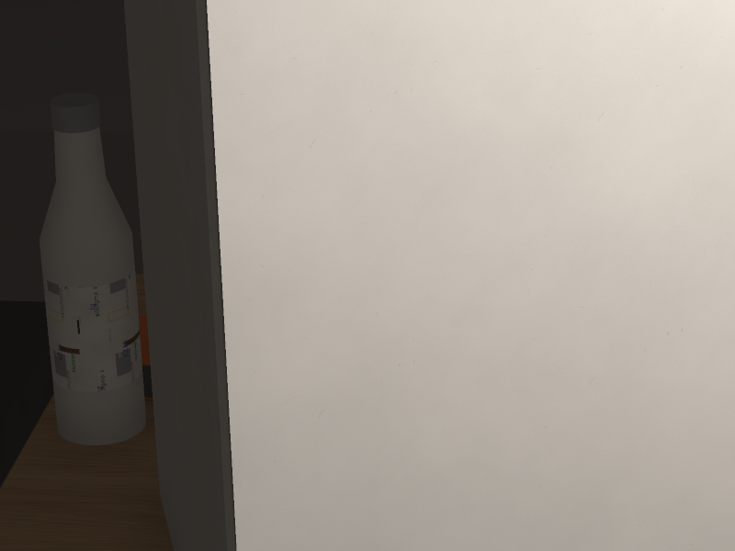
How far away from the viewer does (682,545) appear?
875 millimetres

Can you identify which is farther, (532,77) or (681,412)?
(681,412)

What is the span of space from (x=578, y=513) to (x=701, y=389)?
0.08 metres

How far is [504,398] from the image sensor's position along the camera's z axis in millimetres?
822

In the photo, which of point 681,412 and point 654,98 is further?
point 681,412

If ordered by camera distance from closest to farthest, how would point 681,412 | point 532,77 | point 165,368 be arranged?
point 532,77, point 681,412, point 165,368

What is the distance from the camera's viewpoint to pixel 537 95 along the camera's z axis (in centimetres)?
77.0

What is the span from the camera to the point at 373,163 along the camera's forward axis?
765 mm

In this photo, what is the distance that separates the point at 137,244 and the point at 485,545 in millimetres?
3175

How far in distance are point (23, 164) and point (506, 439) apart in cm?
374.3

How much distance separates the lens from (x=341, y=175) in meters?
0.76

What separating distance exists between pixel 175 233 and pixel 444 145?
0.18 m

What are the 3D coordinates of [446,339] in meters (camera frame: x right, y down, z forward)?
(0.034, 0.028, 0.804)

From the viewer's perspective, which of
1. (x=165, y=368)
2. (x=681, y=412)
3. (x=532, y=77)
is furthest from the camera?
(x=165, y=368)

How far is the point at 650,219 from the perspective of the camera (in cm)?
80.4

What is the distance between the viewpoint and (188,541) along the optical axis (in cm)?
101.0

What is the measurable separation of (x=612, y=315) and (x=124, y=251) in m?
0.47

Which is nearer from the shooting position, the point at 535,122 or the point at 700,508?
the point at 535,122

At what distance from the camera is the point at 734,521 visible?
2.876ft

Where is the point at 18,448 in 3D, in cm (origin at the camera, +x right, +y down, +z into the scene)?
(-51.3, 25.5, 273.4)

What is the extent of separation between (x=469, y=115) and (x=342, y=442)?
15.6 cm

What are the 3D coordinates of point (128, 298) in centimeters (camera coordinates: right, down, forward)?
(-15.6, 1.5, 121.2)

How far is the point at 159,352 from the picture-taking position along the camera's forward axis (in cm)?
106.6
